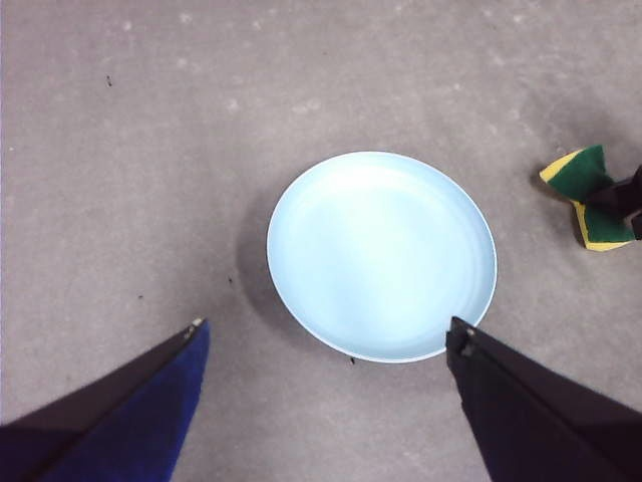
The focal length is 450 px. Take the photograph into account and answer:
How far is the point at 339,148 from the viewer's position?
47.5 centimetres

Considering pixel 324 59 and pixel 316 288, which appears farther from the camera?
pixel 324 59

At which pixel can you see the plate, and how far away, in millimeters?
[381,256], 416 millimeters

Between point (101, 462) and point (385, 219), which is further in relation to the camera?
point (385, 219)

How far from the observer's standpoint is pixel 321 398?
0.36m

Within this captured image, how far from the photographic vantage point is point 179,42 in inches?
20.47

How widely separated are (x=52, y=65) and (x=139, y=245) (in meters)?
0.24

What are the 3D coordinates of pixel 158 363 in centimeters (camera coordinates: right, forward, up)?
(-3.7, 10.1, -2.7)

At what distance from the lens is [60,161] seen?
1.420 feet

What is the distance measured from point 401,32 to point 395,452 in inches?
18.66

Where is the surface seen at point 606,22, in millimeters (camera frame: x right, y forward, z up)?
(375, 615, 296)

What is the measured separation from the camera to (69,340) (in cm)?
35.9

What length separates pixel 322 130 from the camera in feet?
1.58

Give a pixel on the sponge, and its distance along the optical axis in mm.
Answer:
(582, 192), 451 mm

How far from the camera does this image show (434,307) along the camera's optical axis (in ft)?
1.30

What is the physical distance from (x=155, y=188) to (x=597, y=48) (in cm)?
56.9

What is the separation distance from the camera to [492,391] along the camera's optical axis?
0.342ft

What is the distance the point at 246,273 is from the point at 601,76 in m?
0.50

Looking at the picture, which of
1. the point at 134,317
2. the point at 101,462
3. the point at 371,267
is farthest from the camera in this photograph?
the point at 371,267
